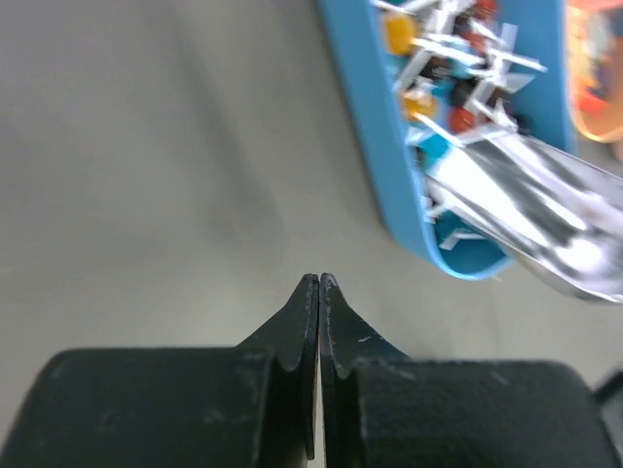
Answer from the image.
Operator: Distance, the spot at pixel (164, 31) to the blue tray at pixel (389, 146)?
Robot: 101 mm
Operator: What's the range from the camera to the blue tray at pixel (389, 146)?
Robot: 163 mm
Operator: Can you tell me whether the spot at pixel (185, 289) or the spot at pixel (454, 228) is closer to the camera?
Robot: the spot at pixel (185, 289)
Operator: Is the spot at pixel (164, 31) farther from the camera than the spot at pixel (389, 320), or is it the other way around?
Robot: the spot at pixel (389, 320)
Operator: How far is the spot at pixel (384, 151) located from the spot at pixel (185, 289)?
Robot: 111 mm
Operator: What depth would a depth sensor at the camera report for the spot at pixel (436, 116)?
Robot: 198 mm
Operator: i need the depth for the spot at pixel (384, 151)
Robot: 168 mm
